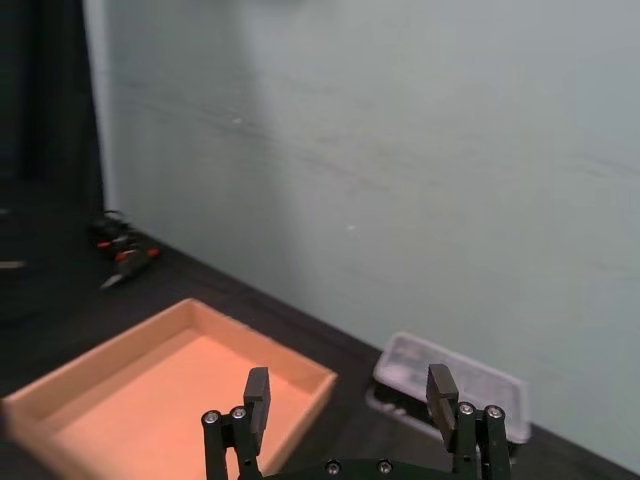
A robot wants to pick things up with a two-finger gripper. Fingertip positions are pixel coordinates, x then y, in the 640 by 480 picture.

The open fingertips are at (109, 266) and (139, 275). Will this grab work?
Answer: Yes

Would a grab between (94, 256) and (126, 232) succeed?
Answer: Yes

